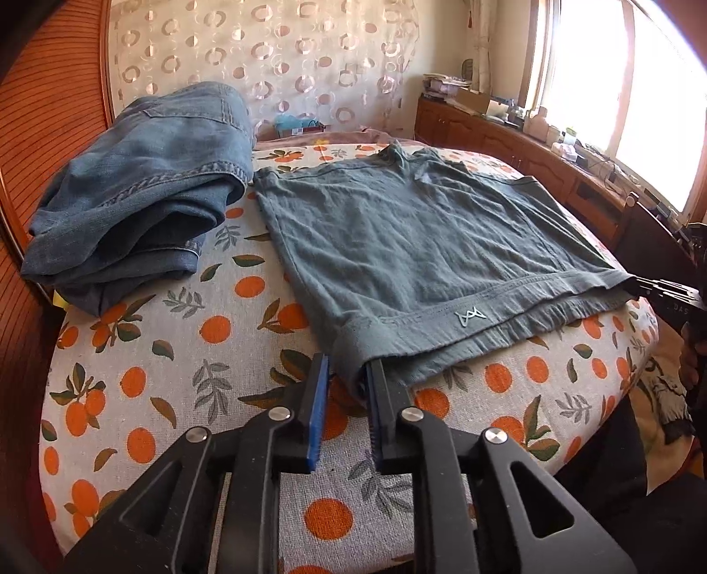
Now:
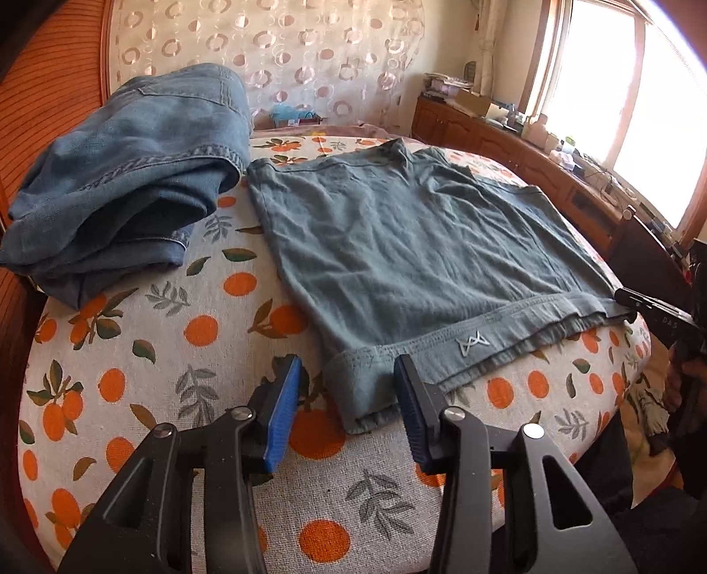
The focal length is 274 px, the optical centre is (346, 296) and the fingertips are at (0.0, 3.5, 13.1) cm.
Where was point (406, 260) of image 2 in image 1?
[404, 249]
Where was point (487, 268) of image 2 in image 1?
[482, 251]
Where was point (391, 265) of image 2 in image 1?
[391, 255]
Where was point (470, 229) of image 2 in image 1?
[464, 219]
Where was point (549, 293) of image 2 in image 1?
[544, 273]
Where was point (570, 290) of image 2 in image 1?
[565, 270]
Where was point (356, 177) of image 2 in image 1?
[355, 179]
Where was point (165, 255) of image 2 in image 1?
[180, 263]
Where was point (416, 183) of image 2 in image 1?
[412, 179]
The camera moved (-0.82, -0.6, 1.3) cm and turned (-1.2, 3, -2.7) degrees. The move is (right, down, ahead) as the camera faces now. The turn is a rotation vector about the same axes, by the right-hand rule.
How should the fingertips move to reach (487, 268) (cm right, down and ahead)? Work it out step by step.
Match in image 1: (482, 251)
Lens distortion: large, but it has little effect on this depth
Corrected for the turn = (482, 251) rotated by (1.2, -3, 2.7) degrees = (467, 252)
Disparity in x = 467 − 487 = -20 px
Pixels from centre = 467 − 346 = 121 px
Depth = (focal length × move right − pixels from centre × move ahead) ÷ disparity = (274 × (-0.82) − 121 × 1.3) ÷ (-20) = (-224.68 − 157.3) ÷ (-20) = -381.98 ÷ (-20) = 19.1 cm
Right of the camera ≈ 10.9 cm
Down from the camera ≈ -2.1 cm
From the fingertips = (right, down, depth) − fingertips = (10.9, -2.1, 19.1) − (0.0, 3.5, 13.1) = (10.9, -5.6, 6.0) cm
If I closed now, would that point be between the fingertips? no
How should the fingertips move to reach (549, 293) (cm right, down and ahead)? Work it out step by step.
Match in image 1: (544, 273)
Lens distortion: too large to triangulate
Depth ≈ 19.1 cm
Right of the camera ≈ 17.8 cm
Down from the camera ≈ -0.3 cm
From the fingertips = (right, down, depth) − fingertips = (17.8, -0.3, 19.1) − (0.0, 3.5, 13.1) = (17.8, -3.8, 6.0) cm
If I closed now, would that point be between the fingertips? no
